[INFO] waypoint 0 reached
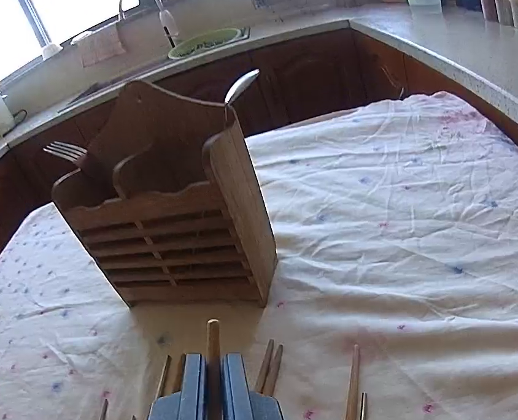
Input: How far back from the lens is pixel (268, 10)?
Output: around 1489mm
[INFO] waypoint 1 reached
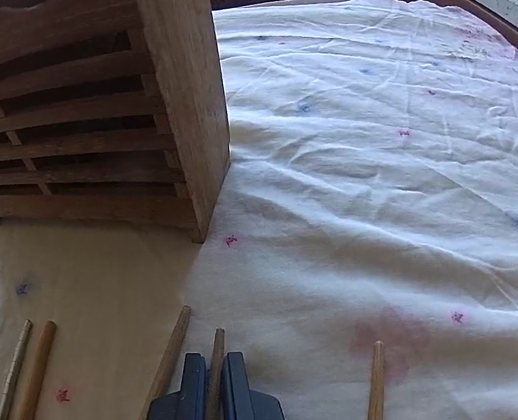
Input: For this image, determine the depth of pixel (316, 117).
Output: around 222mm
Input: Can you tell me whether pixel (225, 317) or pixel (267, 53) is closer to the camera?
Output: pixel (225, 317)
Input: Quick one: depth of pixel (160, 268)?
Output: around 155mm
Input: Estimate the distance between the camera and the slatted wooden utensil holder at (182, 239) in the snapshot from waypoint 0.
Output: around 274mm
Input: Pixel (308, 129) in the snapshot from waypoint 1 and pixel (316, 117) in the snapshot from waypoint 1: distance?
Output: around 13mm
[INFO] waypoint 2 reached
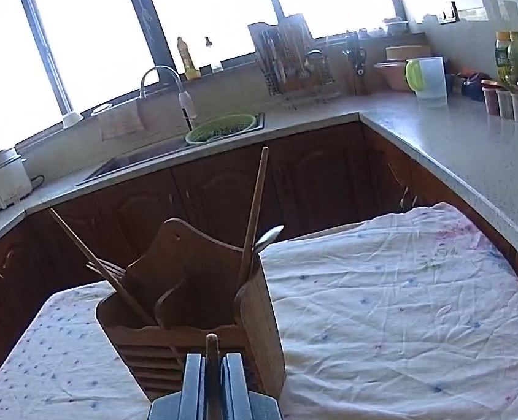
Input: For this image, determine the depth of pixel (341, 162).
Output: around 1346mm
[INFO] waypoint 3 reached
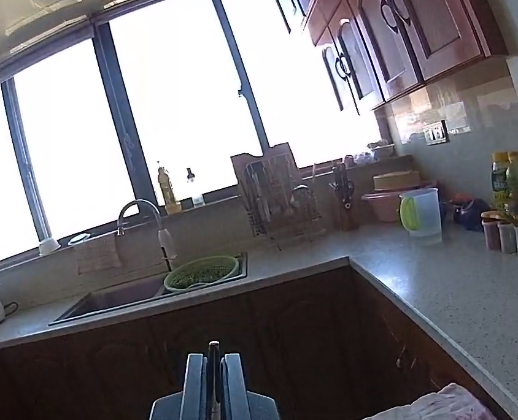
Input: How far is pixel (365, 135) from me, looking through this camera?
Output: around 1903mm
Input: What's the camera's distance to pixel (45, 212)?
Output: around 1922mm
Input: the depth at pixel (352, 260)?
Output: around 1166mm
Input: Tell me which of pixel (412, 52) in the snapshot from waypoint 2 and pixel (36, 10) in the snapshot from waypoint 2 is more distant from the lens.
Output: pixel (36, 10) in the snapshot from waypoint 2
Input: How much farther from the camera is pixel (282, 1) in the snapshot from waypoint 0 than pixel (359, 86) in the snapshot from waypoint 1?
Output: 1186mm
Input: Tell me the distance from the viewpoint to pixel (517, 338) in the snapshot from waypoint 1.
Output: around 119mm
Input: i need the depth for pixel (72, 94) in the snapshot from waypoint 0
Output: around 1711mm
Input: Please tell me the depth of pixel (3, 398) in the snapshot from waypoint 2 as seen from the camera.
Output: around 405mm
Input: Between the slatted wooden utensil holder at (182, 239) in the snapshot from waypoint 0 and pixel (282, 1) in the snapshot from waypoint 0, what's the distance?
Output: around 1487mm
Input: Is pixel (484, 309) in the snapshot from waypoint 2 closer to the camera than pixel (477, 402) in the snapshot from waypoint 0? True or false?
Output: false
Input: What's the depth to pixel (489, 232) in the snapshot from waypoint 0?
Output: around 288mm
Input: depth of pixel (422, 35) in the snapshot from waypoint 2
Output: around 1641mm
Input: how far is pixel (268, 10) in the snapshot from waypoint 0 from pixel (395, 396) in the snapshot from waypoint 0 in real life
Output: around 1618mm
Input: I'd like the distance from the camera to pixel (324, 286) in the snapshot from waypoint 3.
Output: around 1221mm
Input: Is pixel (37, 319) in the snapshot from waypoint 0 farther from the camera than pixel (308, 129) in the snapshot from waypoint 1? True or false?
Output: true
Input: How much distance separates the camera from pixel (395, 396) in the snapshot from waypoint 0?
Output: around 201mm
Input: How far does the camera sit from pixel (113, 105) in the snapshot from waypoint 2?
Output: around 1982mm
